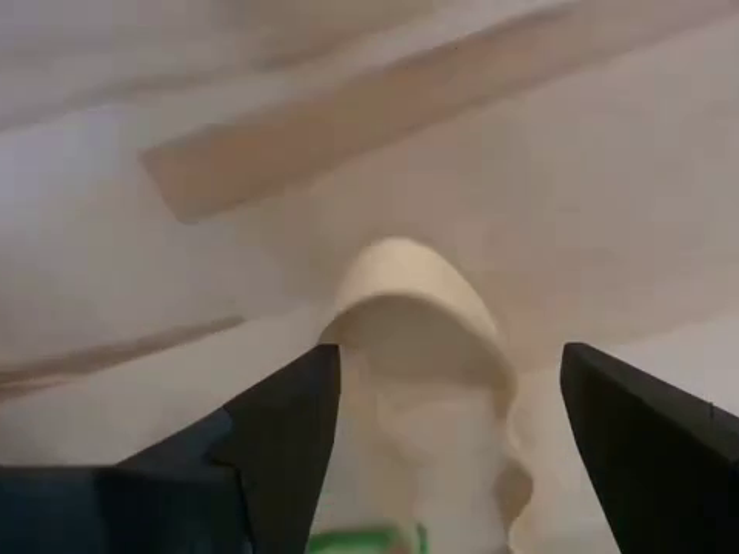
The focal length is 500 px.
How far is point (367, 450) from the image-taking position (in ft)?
0.50

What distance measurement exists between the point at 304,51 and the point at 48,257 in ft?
0.24

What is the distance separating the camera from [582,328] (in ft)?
0.45

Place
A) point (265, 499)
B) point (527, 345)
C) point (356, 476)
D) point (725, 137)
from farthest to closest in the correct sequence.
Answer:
point (356, 476), point (527, 345), point (725, 137), point (265, 499)

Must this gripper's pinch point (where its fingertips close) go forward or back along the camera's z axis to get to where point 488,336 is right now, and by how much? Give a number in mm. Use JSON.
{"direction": "forward", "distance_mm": 19}

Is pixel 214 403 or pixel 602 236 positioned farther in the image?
pixel 214 403

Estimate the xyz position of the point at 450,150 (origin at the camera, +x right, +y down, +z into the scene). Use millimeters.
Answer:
(18, -28, 107)

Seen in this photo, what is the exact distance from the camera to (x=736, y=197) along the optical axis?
0.382 ft

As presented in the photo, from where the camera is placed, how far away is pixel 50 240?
11.6cm

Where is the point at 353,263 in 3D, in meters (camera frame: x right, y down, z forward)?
(-0.004, -0.003, 0.122)

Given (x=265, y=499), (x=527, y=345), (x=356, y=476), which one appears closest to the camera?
(x=265, y=499)

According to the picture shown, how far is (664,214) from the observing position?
118 mm

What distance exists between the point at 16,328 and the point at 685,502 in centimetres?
14.5

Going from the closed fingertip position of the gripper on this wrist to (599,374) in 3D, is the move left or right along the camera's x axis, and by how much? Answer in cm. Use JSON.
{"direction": "right", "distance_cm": 2.2}

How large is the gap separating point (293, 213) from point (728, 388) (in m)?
0.15

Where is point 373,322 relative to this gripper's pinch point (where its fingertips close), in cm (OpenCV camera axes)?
(-1.8, -0.9, 1.5)

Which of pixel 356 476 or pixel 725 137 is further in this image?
pixel 356 476

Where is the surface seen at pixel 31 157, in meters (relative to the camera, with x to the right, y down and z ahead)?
(-0.067, -0.024, 0.105)

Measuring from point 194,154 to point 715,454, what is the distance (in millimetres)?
103

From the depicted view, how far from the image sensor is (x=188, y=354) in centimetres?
13.6

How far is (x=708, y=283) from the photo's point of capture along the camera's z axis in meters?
0.13

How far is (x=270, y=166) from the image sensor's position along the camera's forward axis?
10.8cm

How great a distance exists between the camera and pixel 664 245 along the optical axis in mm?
123

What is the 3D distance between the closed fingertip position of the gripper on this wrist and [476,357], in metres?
0.03

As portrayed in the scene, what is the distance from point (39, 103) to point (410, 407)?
11.1cm

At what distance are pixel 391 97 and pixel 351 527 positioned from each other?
0.15 meters

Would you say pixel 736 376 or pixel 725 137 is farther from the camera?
pixel 736 376
